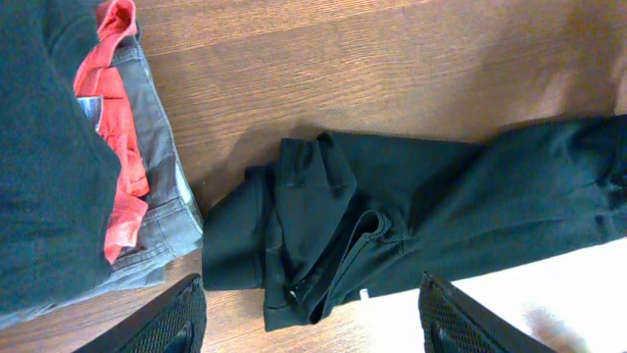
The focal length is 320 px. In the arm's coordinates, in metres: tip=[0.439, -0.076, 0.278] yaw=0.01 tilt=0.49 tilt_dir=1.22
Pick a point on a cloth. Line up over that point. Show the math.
Cloth: at (370, 209)
Going straight down, the gripper lands at: (270, 207)
Error right in the image: about 0.118 m
Error up in the image: about -0.004 m
Image right, in the arm's axes = (cos(yaw), sin(yaw)) = (cos(0.01), sin(0.01)) = (1.000, 0.010)
Image up, in the arm's axes = (-sin(yaw), cos(yaw)) = (-0.010, 1.000)
Move = error right * image right + error up * image up = 0.118 * (1.000, 0.010) + (-0.004) * (-0.010, 1.000) = (0.118, -0.003) m
New position = tip + move = (0.439, -0.076) + (0.118, -0.003) = (0.557, -0.079) m
Length of the move = sqrt(0.118^2 + (-0.003)^2) = 0.118 m
Lined up to begin with (within 0.02 m)? 0.118 >= 0.02, so no
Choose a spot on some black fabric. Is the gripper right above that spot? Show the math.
Black fabric: at (60, 163)
Going straight down, the gripper lands at: (270, 207)
Error right in the image: about -0.164 m
Error up in the image: about 0.042 m
Image right, in the arm's axes = (cos(yaw), sin(yaw)) = (cos(0.01), sin(0.01)) = (1.000, 0.010)
Image up, in the arm's axes = (-sin(yaw), cos(yaw)) = (-0.010, 1.000)
Move = error right * image right + error up * image up = -0.164 * (1.000, 0.010) + 0.042 * (-0.010, 1.000) = (-0.164, 0.040) m
New position = tip + move = (0.439, -0.076) + (-0.164, 0.040) = (0.275, -0.036) m
Length of the move = sqrt((-0.164)^2 + 0.040^2) = 0.169 m
Lined up (within 0.02 m)? 0.169 >= 0.02, so no
